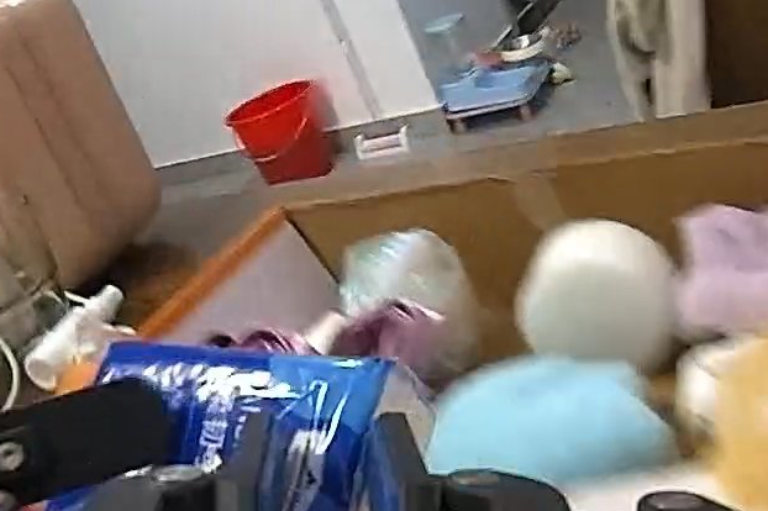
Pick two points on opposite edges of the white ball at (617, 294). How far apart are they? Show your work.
Real size ≈ 6.0 cm
Edges: (523, 278), (676, 305)
Apparent size = √((676 - 523)² + (305 - 278)²) = 155 px
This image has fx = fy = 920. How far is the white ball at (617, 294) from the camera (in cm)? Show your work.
Distance = focal length × real size / apparent size = 920 × 6.0 / 155 = 35.6 cm
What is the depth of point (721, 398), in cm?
25.5
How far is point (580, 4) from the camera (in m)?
3.73
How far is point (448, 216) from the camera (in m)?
0.43
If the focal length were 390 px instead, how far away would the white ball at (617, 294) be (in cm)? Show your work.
Distance = focal length × real size / apparent size = 390 × 6.0 / 155 = 15.1 cm
